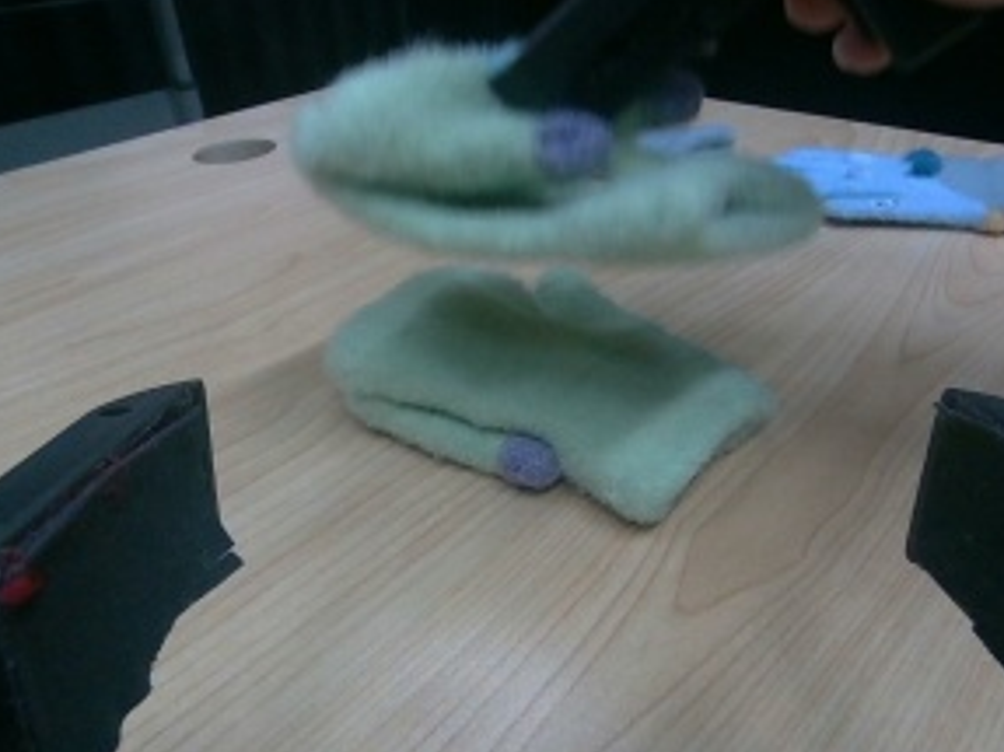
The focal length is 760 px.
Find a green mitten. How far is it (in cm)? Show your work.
Location: (515, 379)
Opposite edges: (359, 313), (733, 443)
Size in the image = √((733 − 359)² + (443 − 313)²) = 396 px
True size ≈ 11.1 cm
Depth = focal length × true size / size in the image = 760 × 11.1 / 396 = 21.3 cm
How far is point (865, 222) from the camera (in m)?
0.324
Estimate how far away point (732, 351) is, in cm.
24.5
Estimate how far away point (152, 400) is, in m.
0.086
